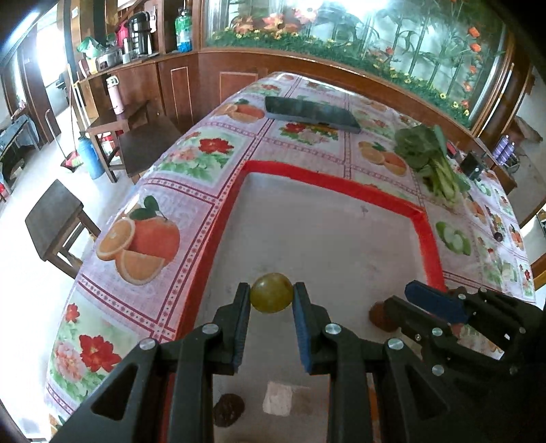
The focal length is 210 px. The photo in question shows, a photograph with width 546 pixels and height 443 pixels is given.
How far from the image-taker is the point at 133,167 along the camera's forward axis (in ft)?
1.977

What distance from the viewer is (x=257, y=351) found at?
12.8cm

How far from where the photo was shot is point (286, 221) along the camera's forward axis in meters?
0.187

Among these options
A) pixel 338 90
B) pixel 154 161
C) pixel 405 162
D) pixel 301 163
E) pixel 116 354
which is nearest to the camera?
pixel 116 354

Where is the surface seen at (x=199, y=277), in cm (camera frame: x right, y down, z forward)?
(-4.6, 2.8, 12.9)

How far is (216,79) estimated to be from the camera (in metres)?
0.950

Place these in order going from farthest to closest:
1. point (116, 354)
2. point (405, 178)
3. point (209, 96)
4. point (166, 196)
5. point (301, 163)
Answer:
1. point (209, 96)
2. point (405, 178)
3. point (301, 163)
4. point (166, 196)
5. point (116, 354)

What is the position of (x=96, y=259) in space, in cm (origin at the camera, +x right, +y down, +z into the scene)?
(-15.5, 2.2, 13.8)

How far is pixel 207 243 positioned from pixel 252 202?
70 mm

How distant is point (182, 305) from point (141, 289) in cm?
3.6

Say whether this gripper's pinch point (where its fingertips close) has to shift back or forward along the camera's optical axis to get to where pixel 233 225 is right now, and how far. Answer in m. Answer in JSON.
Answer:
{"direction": "forward", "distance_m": 0.047}

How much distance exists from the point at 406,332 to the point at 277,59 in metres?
1.198

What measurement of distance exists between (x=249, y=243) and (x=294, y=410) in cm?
13.0

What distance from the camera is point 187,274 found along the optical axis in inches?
5.97

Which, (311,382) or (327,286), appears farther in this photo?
(327,286)

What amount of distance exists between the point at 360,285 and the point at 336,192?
3.62 inches

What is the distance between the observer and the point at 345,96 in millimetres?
388

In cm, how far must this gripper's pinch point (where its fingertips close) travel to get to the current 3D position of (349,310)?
7.1

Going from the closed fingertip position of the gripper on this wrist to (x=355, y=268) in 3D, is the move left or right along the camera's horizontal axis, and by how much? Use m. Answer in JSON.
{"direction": "right", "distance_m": 0.075}

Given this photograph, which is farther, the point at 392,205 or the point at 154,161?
the point at 154,161

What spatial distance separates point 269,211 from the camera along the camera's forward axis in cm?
19.1

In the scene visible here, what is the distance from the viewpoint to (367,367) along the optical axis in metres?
0.064

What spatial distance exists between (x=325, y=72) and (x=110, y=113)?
128.5cm

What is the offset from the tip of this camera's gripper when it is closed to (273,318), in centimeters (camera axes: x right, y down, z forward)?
(0.2, 2.5, 1.2)

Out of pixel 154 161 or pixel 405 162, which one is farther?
pixel 154 161

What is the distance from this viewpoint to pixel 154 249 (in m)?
0.153

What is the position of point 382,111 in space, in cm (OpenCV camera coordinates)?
(26.7, -29.5, 38.5)
